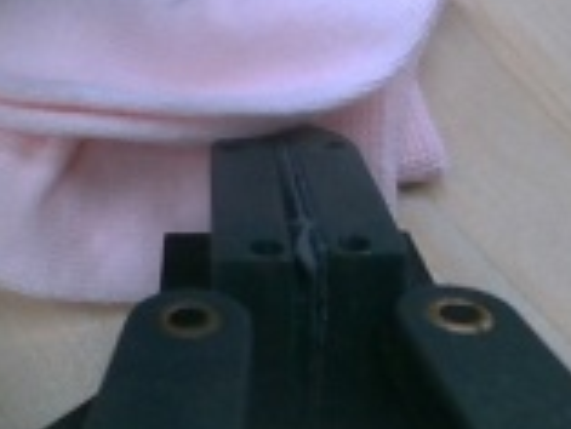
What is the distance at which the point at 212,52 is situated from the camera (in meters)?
0.093

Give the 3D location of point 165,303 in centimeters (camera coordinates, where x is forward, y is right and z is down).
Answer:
(6.4, -1.0, 0.7)

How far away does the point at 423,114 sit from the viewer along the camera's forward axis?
127mm

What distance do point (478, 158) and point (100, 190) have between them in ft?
0.198

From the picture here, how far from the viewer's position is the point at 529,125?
0.132 metres

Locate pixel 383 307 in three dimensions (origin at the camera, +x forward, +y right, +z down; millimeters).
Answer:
(70, 8, 8)

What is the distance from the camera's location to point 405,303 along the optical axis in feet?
0.217

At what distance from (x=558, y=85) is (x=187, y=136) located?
0.073 m

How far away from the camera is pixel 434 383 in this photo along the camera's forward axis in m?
0.059

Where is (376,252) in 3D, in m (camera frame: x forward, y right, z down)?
(0.068, 0.007, 0.003)

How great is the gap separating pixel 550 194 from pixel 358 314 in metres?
0.067

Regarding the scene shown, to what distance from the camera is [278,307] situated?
0.069m

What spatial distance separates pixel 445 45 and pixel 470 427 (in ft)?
0.312

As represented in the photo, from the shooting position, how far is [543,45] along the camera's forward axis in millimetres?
140

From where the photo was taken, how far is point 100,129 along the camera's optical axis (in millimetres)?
94

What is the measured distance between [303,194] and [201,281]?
1.3 cm

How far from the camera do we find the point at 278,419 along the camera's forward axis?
0.071m

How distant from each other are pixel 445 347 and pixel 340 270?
11mm
